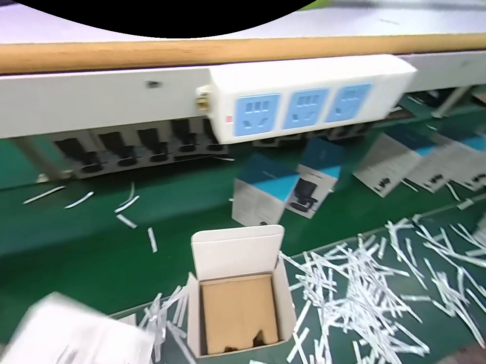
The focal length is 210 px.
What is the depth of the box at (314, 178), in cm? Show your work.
Edges: (329, 142), (302, 215)
Physical size ≈ 26.8 cm
Size in pixels = √((329 - 302)² + (215 - 142)²) = 78 px
Depth = focal length · physical size / size in pixels = 210 · 26.8 / 78 = 72.2 cm
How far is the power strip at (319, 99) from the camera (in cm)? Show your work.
Edges: (196, 104), (411, 81)
Physical size ≈ 17.8 cm
Size in pixels = √((411 - 196)² + (104 - 81)²) = 216 px
Depth = focal length · physical size / size in pixels = 210 · 17.8 / 216 = 17.3 cm
